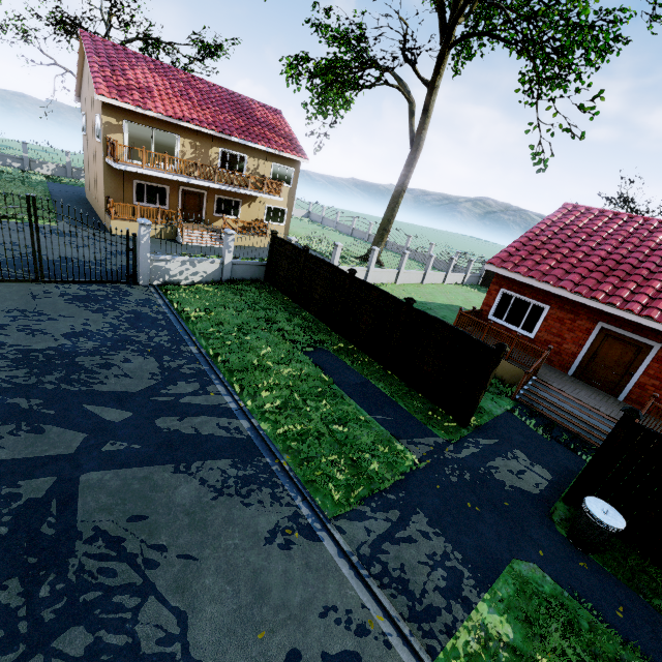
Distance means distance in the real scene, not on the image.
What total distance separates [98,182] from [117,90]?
550 centimetres

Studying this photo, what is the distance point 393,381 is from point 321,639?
714 centimetres

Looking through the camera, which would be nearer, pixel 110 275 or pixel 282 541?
pixel 282 541

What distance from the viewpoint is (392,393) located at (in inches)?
395

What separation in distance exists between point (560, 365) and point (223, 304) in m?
13.3

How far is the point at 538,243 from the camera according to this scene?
14.1 metres

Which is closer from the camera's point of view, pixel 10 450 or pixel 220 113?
pixel 10 450

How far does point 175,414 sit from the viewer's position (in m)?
7.31

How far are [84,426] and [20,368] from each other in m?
2.61

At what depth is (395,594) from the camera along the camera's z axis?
16.5 feet

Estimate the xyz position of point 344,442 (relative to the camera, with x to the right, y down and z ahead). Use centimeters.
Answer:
(32, 258, 768)

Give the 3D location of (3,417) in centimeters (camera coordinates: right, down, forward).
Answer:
(-612, 162, 619)

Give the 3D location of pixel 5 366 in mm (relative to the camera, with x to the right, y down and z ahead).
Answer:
(-7260, 796, 7387)

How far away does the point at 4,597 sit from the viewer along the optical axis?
156 inches

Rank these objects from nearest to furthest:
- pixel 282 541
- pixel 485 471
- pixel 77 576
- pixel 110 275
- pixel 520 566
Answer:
pixel 77 576 < pixel 282 541 < pixel 520 566 < pixel 485 471 < pixel 110 275

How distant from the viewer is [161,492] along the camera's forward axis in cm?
560

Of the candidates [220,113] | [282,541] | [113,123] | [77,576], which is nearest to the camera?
[77,576]

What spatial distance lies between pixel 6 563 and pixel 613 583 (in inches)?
374

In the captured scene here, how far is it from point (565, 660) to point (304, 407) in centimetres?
612

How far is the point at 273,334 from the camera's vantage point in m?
11.7

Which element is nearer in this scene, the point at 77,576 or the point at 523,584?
the point at 77,576

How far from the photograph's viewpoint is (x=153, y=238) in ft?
65.8

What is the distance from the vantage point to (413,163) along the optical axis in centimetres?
2605
